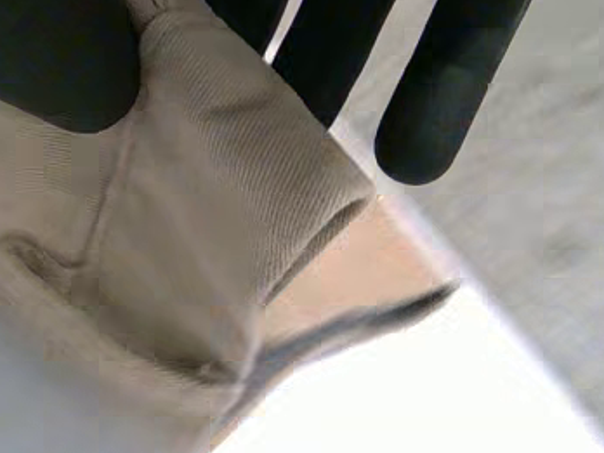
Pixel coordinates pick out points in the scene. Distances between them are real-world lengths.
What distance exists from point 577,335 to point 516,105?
0.186 metres

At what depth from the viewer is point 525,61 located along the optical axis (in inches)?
22.34

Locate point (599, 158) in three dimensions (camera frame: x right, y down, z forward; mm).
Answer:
(225, -53, 554)

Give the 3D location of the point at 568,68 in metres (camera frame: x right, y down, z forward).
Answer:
(0.206, -0.124, 0.556)

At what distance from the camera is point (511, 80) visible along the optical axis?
0.573 metres

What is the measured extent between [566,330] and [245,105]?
536mm

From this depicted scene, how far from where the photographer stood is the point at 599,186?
0.556 m

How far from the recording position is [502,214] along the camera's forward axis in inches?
23.07

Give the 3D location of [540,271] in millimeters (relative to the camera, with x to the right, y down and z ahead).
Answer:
(186, 34, 578)

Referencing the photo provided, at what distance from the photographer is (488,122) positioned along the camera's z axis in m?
0.584

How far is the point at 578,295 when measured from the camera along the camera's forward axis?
0.569m

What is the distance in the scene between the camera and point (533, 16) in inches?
22.12

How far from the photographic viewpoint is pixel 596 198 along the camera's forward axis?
1.828ft

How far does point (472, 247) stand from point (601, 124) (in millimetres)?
137

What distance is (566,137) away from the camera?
1.841ft

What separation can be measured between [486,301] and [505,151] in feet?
0.402
